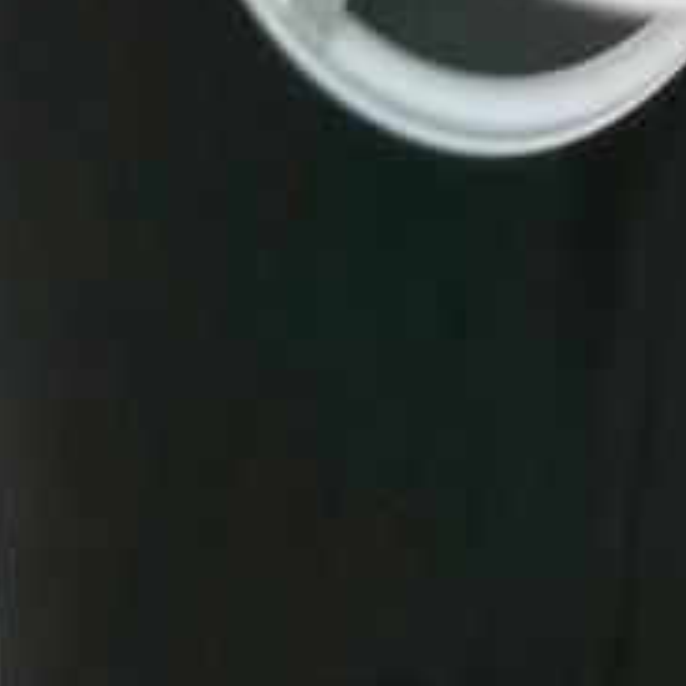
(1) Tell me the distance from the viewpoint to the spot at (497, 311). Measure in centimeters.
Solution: 39.9
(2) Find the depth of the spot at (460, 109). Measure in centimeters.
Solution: 38.1
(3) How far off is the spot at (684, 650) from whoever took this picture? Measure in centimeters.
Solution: 41.0
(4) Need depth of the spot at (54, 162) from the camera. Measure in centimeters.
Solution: 37.3
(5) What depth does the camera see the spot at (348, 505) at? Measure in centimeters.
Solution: 38.9
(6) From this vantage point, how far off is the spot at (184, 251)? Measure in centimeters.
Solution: 38.0
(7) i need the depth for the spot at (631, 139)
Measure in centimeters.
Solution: 40.8
